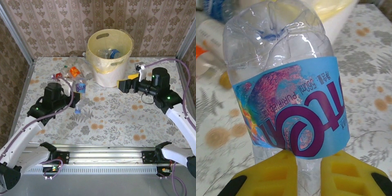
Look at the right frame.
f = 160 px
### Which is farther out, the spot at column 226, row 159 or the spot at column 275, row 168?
spot at column 226, row 159

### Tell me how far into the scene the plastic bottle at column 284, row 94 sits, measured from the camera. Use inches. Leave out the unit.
3.1

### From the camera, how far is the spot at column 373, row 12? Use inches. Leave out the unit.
26.7

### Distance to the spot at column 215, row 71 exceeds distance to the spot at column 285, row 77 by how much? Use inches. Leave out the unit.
11.3

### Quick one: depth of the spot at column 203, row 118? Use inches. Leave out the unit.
12.8

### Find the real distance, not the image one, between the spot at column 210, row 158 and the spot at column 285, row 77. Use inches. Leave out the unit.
11.3

